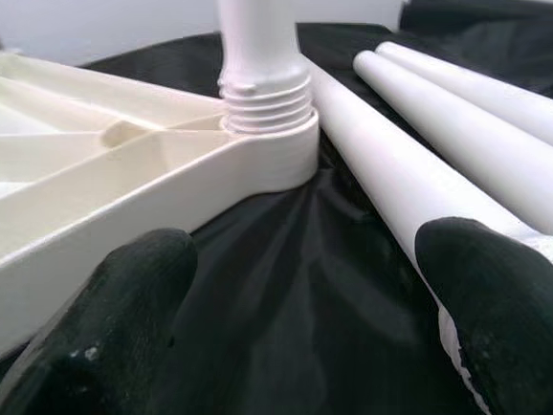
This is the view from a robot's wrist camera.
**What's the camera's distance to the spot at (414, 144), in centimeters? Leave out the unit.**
17.5

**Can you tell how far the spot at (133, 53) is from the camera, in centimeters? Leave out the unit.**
47.6

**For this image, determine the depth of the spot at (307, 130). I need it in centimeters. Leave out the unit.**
19.0

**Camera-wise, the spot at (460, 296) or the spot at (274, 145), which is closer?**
spot at (460, 296)

